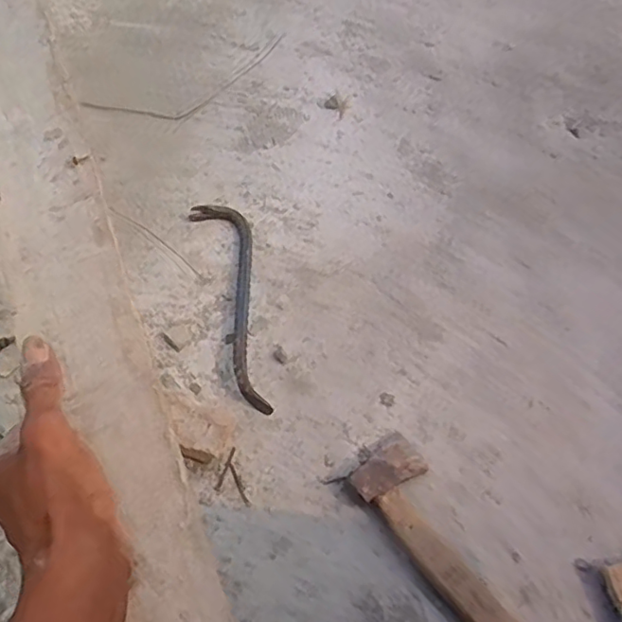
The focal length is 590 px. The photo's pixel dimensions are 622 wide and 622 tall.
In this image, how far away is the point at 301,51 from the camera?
1043 mm

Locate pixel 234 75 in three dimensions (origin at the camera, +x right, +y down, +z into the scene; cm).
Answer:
(-13.3, -40.2, 98.9)

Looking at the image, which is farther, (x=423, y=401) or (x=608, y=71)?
(x=608, y=71)

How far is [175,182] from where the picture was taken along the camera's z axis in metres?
0.837

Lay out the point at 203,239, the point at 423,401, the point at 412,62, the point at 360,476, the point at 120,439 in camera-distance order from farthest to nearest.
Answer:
the point at 412,62 → the point at 203,239 → the point at 423,401 → the point at 360,476 → the point at 120,439

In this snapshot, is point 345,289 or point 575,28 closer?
point 345,289

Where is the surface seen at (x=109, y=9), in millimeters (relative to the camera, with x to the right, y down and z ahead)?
(-377, -562, 1052)

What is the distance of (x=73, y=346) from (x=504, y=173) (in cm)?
72.5

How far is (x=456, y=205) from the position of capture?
865 mm

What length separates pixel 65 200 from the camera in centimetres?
38.1

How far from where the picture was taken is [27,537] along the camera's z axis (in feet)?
0.936

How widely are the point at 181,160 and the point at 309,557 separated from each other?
1.871 ft

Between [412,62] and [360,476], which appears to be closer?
[360,476]

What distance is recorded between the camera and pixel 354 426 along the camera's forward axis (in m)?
0.675

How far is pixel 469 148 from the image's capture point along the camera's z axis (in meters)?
0.926

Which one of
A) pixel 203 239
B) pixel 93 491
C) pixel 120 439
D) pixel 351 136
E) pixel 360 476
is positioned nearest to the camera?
pixel 93 491

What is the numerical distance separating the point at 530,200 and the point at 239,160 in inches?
16.58

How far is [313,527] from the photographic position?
2.020ft

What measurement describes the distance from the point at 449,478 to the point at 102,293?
1.462 ft

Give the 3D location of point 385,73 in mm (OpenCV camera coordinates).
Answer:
(122, -403, 1016)

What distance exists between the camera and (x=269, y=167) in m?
0.877

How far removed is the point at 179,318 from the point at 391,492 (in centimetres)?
31.9

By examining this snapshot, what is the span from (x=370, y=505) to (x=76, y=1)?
1.039 m
